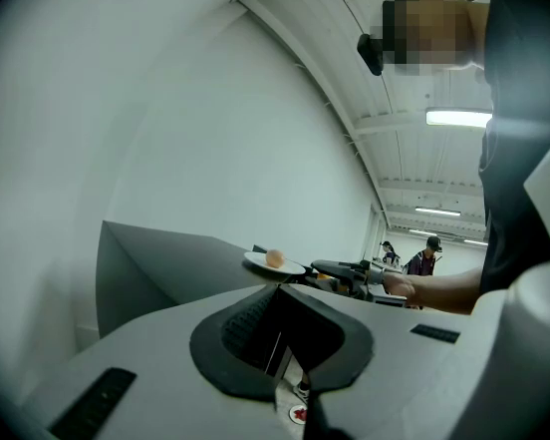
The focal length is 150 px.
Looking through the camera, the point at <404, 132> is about 147 cm away.
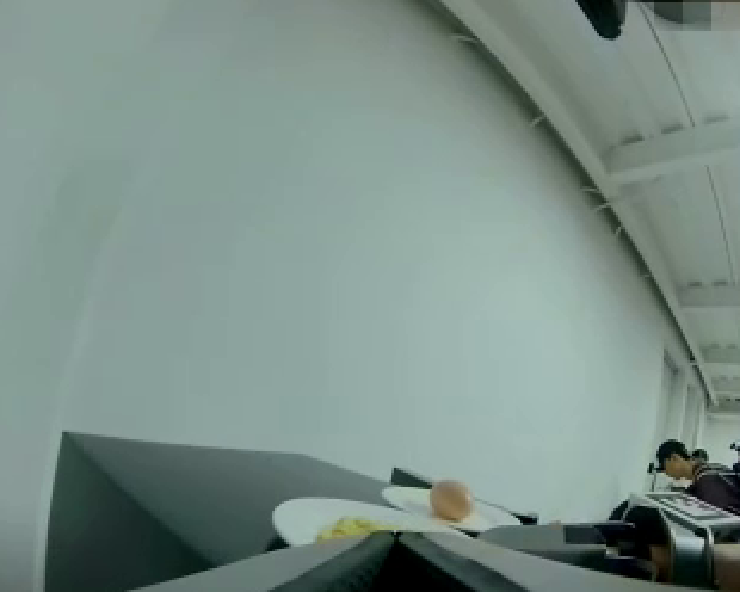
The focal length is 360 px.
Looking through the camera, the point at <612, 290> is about 201 cm away.
